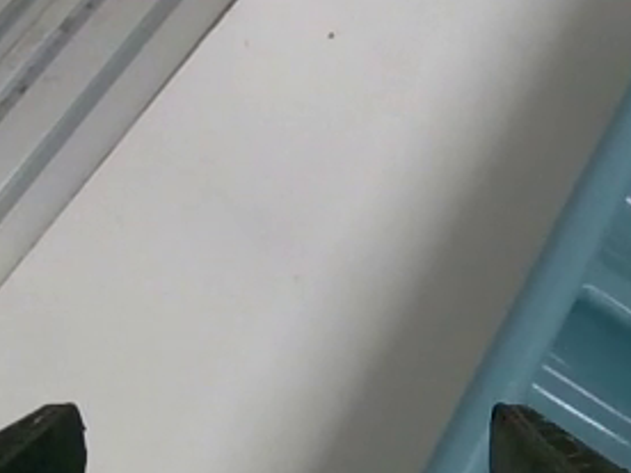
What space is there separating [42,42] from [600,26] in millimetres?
288

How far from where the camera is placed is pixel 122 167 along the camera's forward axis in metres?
0.412

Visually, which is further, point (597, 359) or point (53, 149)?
point (53, 149)

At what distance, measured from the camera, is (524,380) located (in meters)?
0.320

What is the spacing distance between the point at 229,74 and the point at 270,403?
0.522 ft

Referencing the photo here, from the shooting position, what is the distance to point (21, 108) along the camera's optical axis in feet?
1.420

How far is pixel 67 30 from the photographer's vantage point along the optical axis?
17.86 inches

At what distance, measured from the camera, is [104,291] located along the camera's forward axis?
15.41 inches

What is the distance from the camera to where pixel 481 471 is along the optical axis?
309 mm

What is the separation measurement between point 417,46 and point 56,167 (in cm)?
18.8

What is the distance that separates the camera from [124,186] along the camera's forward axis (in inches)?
16.11

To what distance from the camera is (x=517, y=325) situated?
326 millimetres

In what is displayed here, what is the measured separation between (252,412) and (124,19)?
208 mm

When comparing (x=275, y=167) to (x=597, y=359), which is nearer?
(x=597, y=359)

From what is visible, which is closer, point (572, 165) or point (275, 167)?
point (275, 167)

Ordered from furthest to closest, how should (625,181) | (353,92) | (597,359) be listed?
1. (353,92)
2. (597,359)
3. (625,181)

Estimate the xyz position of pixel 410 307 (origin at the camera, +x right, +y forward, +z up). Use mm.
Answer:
(44, 415, -33)

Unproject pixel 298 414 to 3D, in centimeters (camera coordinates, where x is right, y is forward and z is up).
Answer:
(-0.8, 38.9, -7.9)

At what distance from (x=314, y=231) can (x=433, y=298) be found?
2.50 inches

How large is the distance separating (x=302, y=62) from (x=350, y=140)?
0.046 meters

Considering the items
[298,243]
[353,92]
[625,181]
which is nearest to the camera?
[625,181]

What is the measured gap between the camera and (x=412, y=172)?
43.8cm

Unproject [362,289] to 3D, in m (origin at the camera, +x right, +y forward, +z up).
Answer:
(0.022, 0.414, -0.025)
